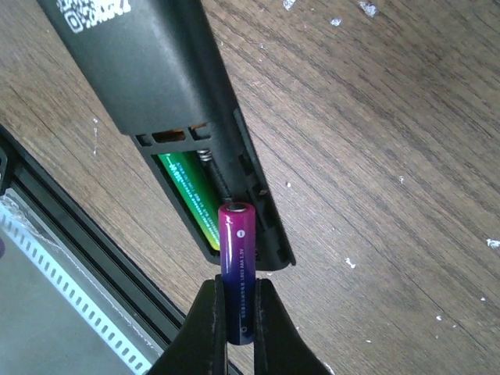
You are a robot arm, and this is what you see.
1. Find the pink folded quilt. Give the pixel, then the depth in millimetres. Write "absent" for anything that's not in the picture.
absent
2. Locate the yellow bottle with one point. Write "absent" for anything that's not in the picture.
absent
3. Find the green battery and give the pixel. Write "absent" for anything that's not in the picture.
(192, 199)
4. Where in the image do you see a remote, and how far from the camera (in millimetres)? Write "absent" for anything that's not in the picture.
(148, 70), 67 millimeters
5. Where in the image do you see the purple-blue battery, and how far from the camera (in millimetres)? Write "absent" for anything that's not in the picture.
(237, 258), 83 millimeters
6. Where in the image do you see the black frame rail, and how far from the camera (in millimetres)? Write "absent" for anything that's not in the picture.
(87, 258), 314 millimeters
